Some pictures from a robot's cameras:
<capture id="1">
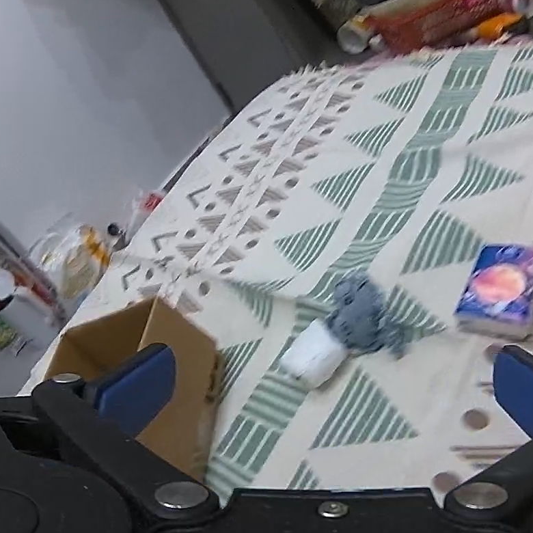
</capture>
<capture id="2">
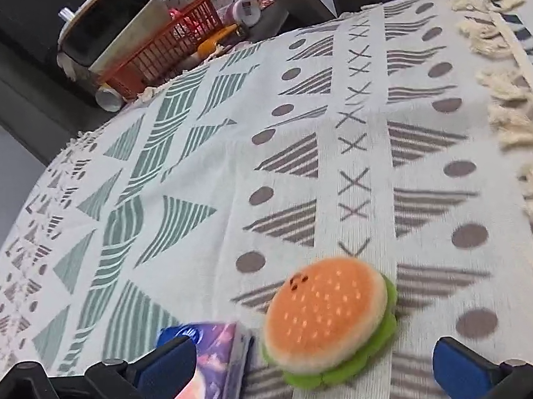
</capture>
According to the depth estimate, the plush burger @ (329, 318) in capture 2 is 15.4 centimetres from the camera.
